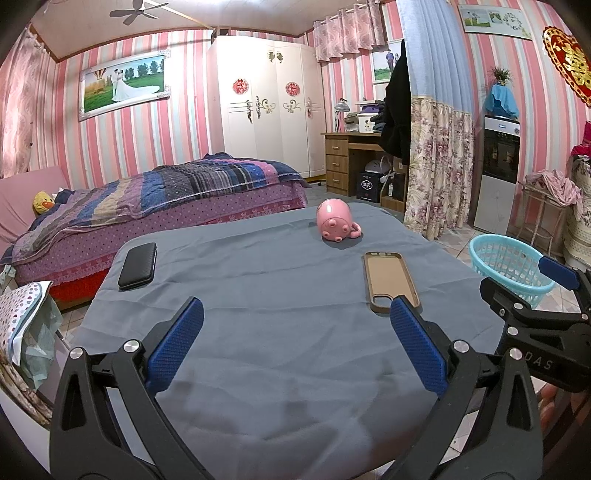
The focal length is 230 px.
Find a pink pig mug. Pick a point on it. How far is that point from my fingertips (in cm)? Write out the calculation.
Where the fingertips would meet: pixel (294, 294), depth ≈ 13.1 cm
Pink pig mug: pixel (335, 222), depth ≈ 45.0 cm
Ahead = object depth - fingertip depth = 45.0 - 13.1 = 31.9 cm
Right of the fingertips ≈ 8.0 cm
Down from the fingertips ≈ -6.0 cm
Straight-line distance = √(ahead² + right² + down²) = √(31.9² + 8.0² + (-6.0)²) = 33.4 cm
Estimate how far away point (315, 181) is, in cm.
329.3
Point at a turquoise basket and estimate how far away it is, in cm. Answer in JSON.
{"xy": [487, 252], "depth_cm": 43.8}
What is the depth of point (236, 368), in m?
0.218
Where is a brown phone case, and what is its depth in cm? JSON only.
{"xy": [388, 277], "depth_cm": 34.8}
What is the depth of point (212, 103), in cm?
252.8
